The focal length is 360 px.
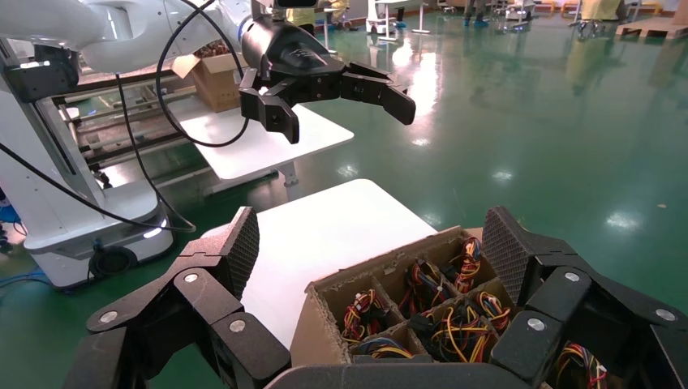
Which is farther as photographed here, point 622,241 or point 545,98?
point 545,98

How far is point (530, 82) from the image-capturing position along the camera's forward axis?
355.8cm

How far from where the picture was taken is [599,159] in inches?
88.48

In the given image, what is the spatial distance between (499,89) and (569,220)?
6.641 feet

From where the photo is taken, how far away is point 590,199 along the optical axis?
6.251 feet

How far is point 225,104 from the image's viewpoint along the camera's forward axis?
1.76m

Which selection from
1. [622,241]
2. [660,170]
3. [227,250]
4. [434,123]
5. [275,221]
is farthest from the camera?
[434,123]

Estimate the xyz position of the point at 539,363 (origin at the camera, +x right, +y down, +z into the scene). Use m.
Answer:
(0.038, 0.032, 0.069)

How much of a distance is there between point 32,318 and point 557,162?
290.1 cm

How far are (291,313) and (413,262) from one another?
1.023 ft

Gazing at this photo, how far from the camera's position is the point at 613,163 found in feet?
7.22

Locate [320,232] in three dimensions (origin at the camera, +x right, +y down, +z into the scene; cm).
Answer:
(-6.7, 8.7, 91.3)

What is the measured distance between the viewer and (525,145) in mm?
2463

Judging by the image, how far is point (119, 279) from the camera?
1.68 meters

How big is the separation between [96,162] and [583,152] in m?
2.95

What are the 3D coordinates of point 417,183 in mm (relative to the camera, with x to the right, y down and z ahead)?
(432, -91, 2153)

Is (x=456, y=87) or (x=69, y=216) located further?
(x=456, y=87)

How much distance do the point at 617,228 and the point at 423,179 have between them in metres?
1.01

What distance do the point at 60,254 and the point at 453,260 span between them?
5.735ft

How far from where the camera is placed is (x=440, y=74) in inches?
152.87

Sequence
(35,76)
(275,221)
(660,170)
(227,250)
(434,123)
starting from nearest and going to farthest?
(227,250) < (275,221) < (35,76) < (660,170) < (434,123)

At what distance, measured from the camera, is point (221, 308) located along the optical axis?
87mm

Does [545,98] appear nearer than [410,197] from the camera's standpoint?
No
